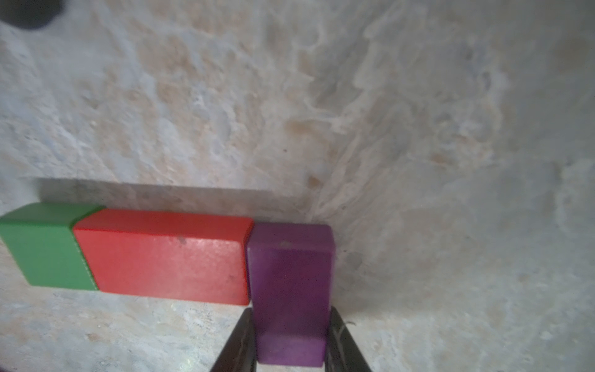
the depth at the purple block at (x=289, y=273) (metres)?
about 0.071 metres
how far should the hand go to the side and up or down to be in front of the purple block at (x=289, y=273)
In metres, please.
0.001 metres to the left / 0.034 metres up
